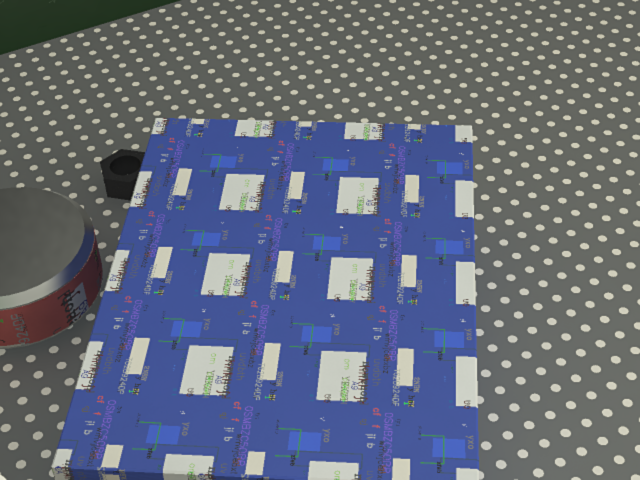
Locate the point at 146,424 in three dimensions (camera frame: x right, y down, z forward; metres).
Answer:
(-0.066, 0.070, 0.443)

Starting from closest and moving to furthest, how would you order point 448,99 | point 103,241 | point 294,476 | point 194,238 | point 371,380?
point 294,476 → point 371,380 → point 194,238 → point 103,241 → point 448,99

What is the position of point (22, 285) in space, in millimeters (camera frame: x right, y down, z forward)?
(-137, 21, 539)

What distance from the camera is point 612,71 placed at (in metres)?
0.704

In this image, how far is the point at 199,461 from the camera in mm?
430

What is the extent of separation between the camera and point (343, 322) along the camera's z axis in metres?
0.477

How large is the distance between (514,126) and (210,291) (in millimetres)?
251

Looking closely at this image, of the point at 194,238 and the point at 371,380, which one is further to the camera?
the point at 194,238

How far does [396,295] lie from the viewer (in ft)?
1.599

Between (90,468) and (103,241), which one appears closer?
(90,468)

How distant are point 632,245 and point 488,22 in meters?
0.214

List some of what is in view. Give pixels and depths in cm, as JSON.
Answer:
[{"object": "nut", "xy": [121, 173], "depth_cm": 64.6}]

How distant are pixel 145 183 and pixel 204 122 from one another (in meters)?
0.051

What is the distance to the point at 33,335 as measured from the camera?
55.0 cm

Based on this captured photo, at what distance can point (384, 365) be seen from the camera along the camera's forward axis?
460 millimetres

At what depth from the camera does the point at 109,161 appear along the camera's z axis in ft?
2.085

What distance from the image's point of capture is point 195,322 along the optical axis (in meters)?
0.480
